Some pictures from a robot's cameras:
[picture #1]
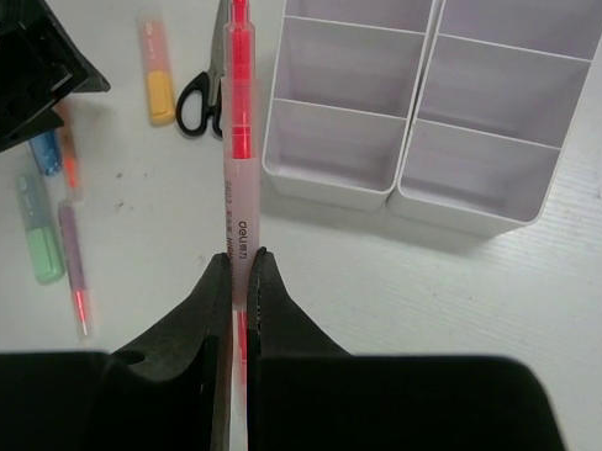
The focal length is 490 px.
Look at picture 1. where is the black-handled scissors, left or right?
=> left
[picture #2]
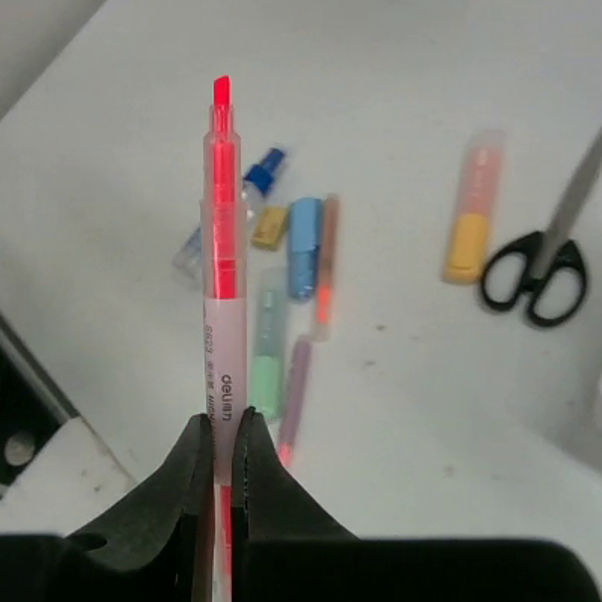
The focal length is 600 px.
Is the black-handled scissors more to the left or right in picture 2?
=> right
